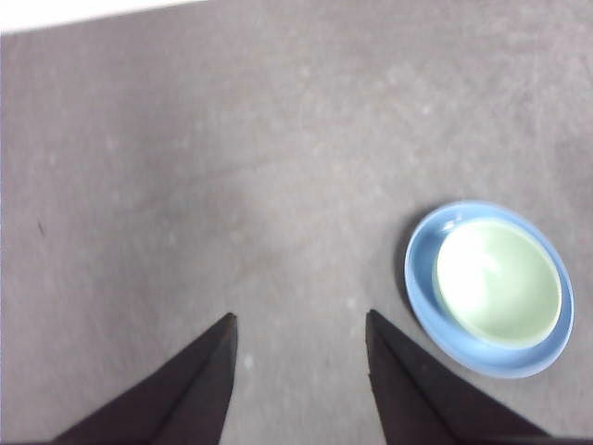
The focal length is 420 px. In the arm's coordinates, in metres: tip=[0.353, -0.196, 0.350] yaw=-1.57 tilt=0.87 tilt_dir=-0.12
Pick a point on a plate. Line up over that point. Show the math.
Plate: pixel (422, 279)
Going straight down, the gripper lands at: (259, 415)
Offset right in the image ≈ 0.183 m
Offset up in the image ≈ 0.144 m
Image right, in the arm's axes = (cos(yaw), sin(yaw)) = (cos(-1.57), sin(-1.57)) = (0.001, -1.000)
Image up, in the arm's axes = (-sin(yaw), cos(yaw)) = (1.000, 0.001)
Move = offset right × image right + offset up × image up = 0.183 × (0.001, -1.000) + 0.144 × (1.000, 0.001) = (0.144, -0.183) m
Target = tip + move = (0.353, -0.196) + (0.144, -0.183) = (0.497, -0.379) m
Length of the move = √(0.144² + (-0.183)²) = 0.233 m
Lined up before the move (within 0.02 m)? 0.233 ≥ 0.02, so no
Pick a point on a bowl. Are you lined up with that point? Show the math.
Bowl: pixel (498, 283)
Going straight down, the gripper lands at: (259, 415)
Offset right in the image ≈ 0.278 m
Offset up in the image ≈ 0.144 m
Image right, in the arm's axes = (cos(yaw), sin(yaw)) = (cos(-1.57), sin(-1.57)) = (0.001, -1.000)
Image up, in the arm's axes = (-sin(yaw), cos(yaw)) = (1.000, 0.001)
Move = offset right × image right + offset up × image up = 0.278 × (0.001, -1.000) + 0.144 × (1.000, 0.001) = (0.144, -0.278) m
Target = tip + move = (0.353, -0.196) + (0.144, -0.278) = (0.497, -0.474) m
Length of the move = √(0.144² + (-0.278)²) = 0.313 m
Lined up (within 0.02 m)? 0.313 ≥ 0.02, so no
